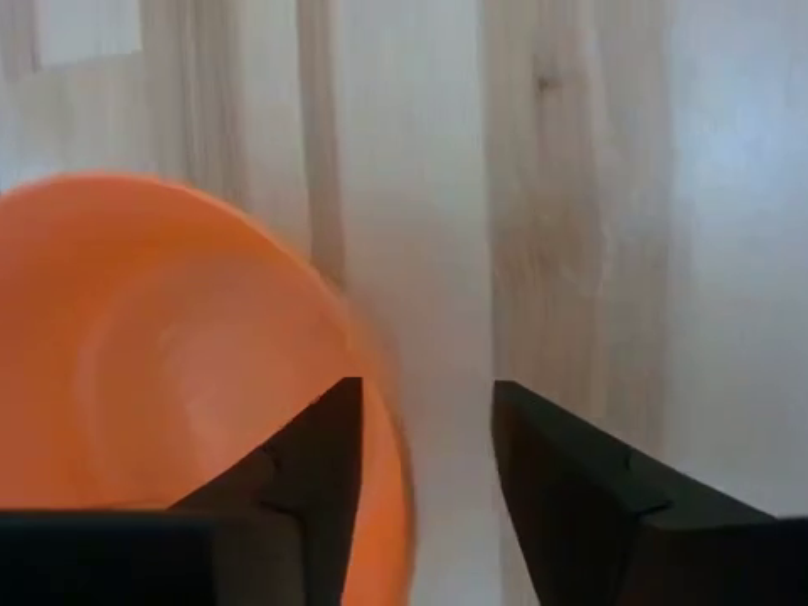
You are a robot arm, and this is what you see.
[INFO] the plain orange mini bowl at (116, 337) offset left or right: left 3.1 inches
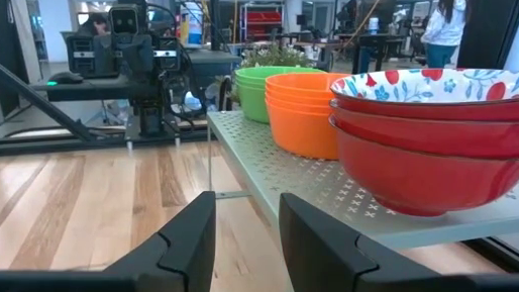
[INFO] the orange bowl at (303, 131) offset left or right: right 2.8 inches
